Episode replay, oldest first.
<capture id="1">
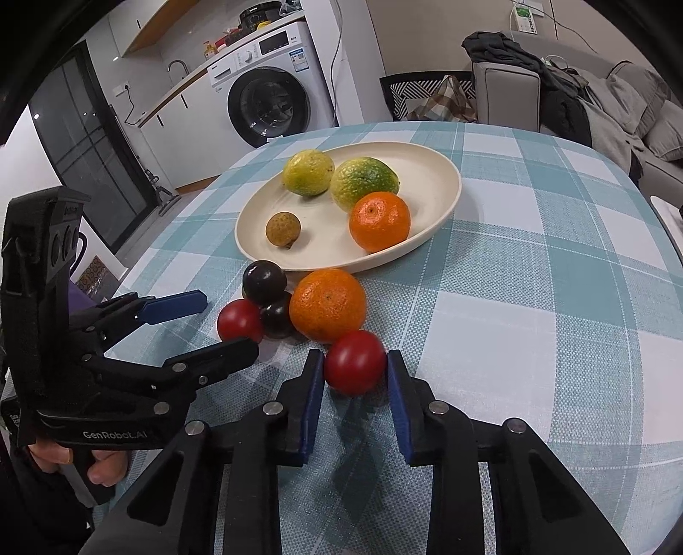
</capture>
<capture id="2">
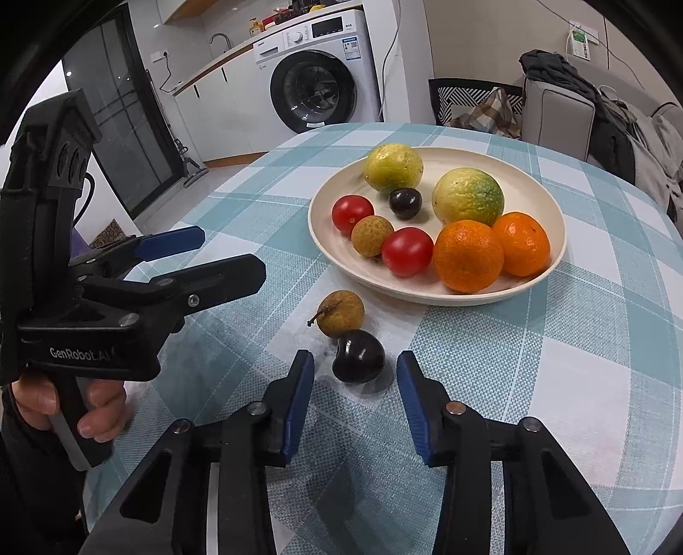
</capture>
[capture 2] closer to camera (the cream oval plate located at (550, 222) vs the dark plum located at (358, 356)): the dark plum
